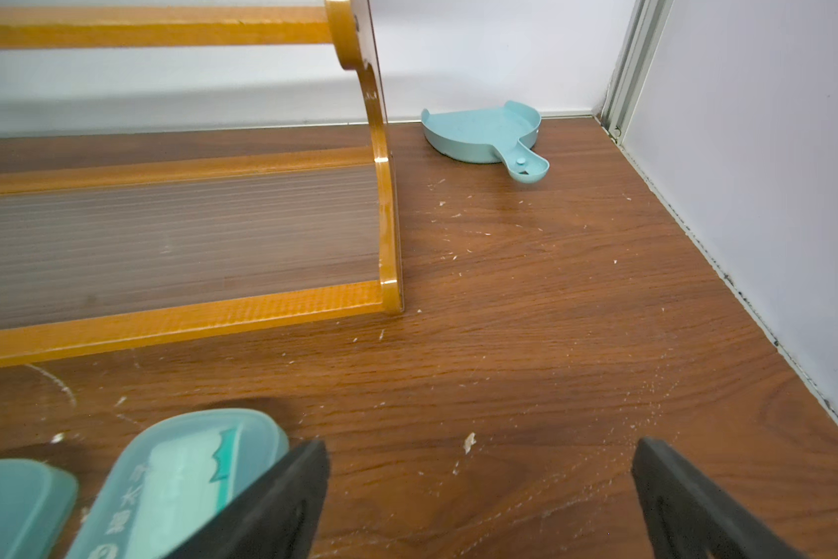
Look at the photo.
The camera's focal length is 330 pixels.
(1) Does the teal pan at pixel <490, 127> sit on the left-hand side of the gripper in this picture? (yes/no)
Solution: No
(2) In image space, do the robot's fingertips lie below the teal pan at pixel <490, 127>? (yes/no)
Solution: Yes
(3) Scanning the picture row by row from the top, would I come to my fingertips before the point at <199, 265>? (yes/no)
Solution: No
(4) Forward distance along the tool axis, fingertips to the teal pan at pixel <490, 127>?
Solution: 37.9 cm
